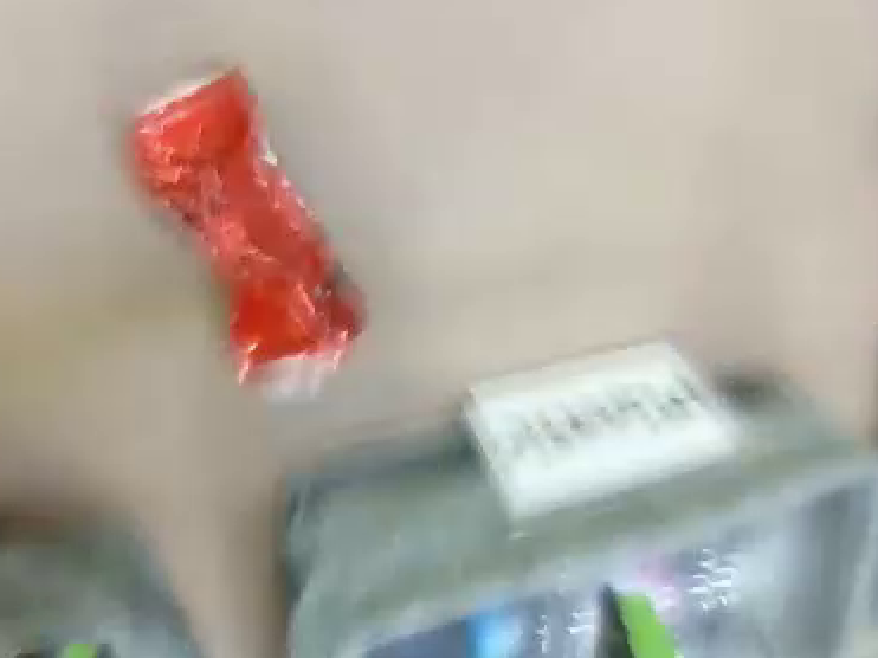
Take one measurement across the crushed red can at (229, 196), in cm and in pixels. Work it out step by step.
True size ≈ 12.7 cm
Edges: (177, 90), (320, 379)
Size in the image = √((320 − 177)² + (379 − 90)²) = 322 px
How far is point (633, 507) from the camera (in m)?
0.333
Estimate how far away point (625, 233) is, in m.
0.389
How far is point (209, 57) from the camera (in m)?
0.333
